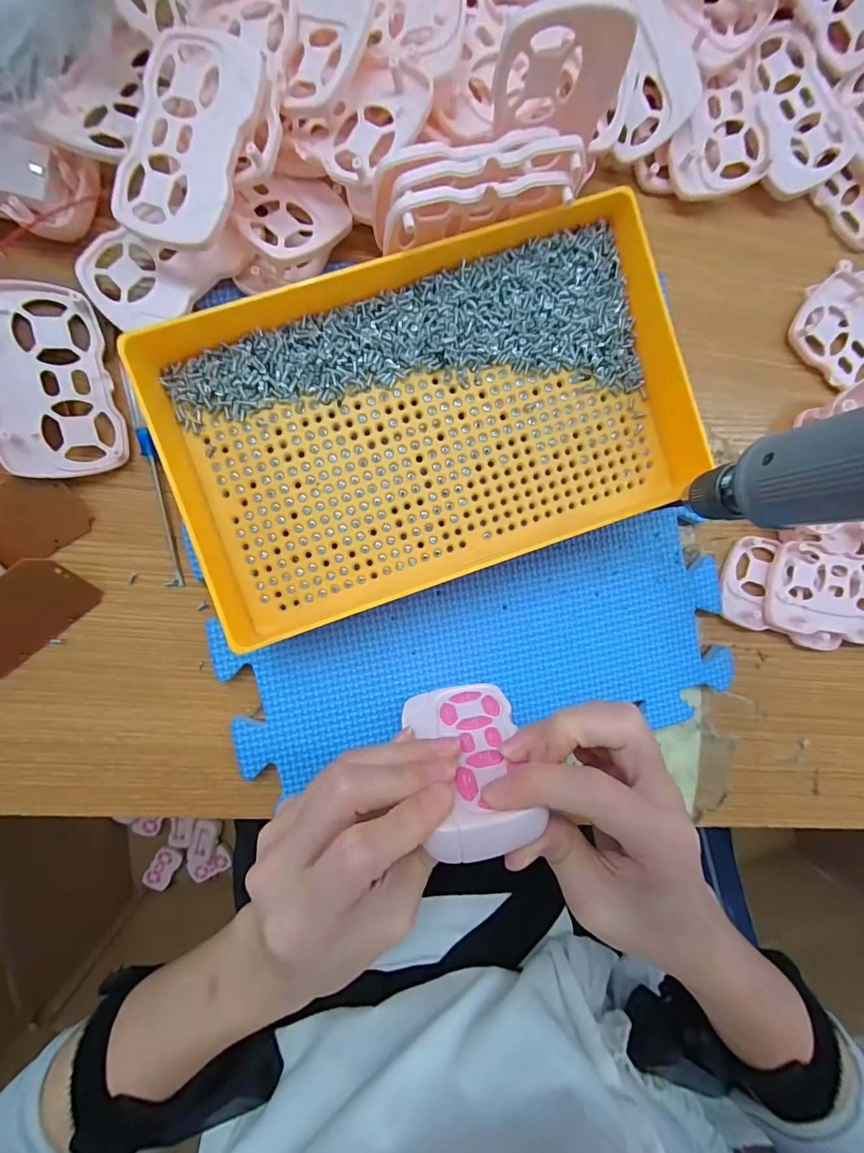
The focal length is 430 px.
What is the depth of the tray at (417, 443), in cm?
21.9
